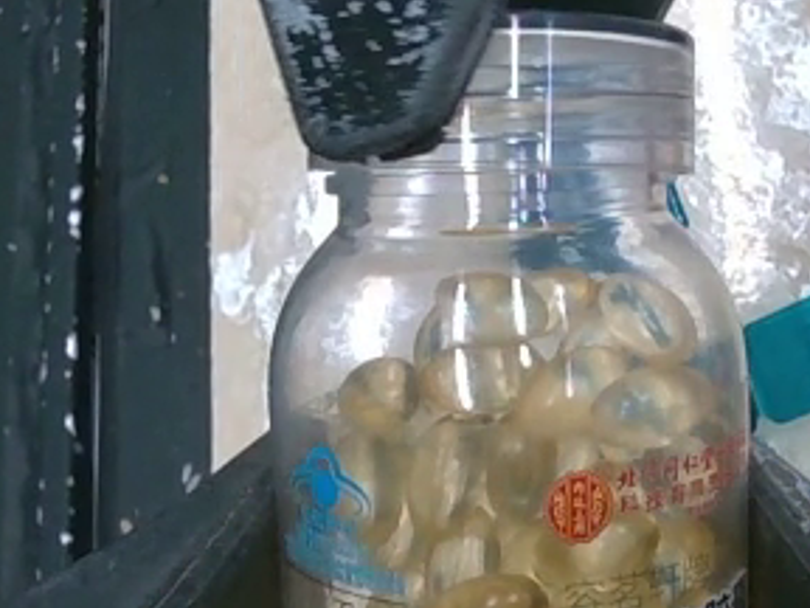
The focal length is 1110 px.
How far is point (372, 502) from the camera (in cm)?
10.0
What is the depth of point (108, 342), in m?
0.34
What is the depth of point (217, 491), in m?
0.12
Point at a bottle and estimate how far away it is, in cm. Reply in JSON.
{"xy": [513, 358], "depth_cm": 9.9}
